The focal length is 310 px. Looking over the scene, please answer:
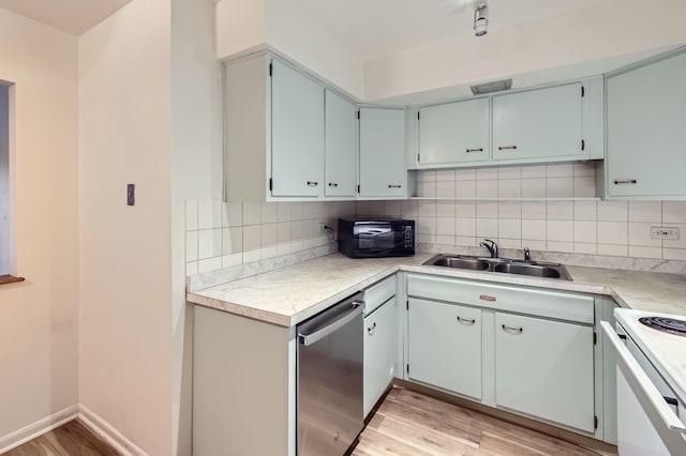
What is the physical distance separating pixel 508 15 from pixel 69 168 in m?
2.75

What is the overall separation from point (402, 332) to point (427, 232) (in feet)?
3.02

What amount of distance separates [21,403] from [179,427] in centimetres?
107

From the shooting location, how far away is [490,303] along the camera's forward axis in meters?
1.95

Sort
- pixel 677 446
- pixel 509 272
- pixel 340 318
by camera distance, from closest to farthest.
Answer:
pixel 677 446
pixel 340 318
pixel 509 272

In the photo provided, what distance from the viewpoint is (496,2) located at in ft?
5.49

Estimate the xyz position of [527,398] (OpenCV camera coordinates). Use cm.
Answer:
(109, 101, 186)

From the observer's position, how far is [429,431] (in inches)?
73.6

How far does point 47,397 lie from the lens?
1.88 meters

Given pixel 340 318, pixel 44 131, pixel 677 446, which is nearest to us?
pixel 677 446

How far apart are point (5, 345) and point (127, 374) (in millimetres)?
712

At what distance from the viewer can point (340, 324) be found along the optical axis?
4.98 feet

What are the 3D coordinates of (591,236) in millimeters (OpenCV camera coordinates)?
(1732, 56, 2197)

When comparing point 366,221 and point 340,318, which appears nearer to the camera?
point 340,318

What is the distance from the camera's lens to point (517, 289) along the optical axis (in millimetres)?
1878

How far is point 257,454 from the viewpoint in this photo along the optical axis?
134cm

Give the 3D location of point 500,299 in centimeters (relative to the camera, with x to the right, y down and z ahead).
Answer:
(96, 44, 193)

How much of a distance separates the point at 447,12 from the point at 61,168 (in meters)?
2.44

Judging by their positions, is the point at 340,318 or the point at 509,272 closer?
the point at 340,318

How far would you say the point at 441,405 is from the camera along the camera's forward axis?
213cm

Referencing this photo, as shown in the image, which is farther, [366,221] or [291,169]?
[366,221]

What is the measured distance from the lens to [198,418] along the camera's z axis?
1550 millimetres

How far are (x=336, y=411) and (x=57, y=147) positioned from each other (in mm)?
2203
